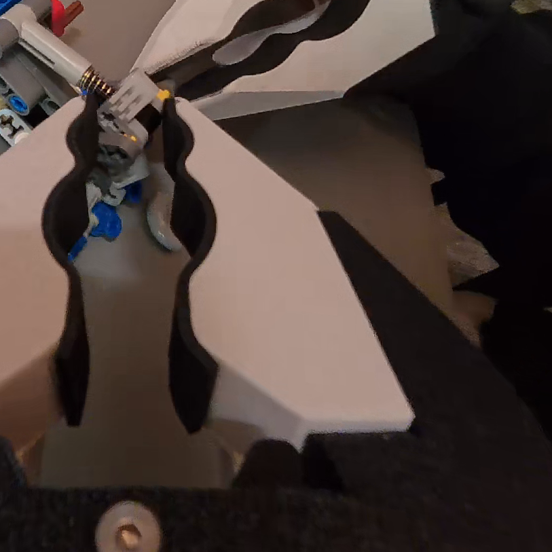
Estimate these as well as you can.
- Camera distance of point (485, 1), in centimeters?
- 19.3 cm
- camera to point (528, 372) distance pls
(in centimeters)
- 34.4 cm
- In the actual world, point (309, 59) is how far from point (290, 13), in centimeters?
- 5.2 cm
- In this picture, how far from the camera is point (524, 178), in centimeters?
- 32.7 cm
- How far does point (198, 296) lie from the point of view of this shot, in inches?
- 3.2 in
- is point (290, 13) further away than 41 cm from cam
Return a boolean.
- false
